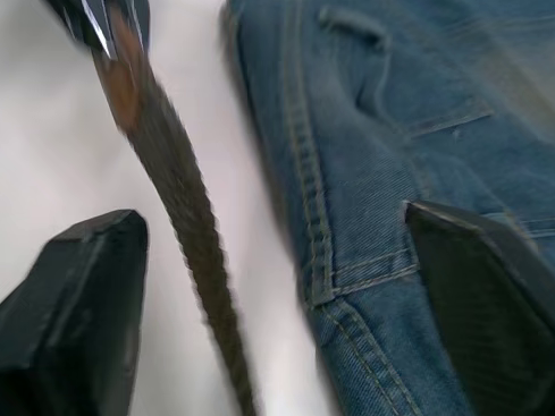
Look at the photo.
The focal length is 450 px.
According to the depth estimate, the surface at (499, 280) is 6.9 cm from the camera.
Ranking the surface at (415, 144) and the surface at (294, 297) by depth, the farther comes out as the surface at (415, 144).
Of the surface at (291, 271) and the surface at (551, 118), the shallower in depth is the surface at (291, 271).
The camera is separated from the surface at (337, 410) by 18.5 cm.
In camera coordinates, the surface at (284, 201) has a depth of 22.1 cm.
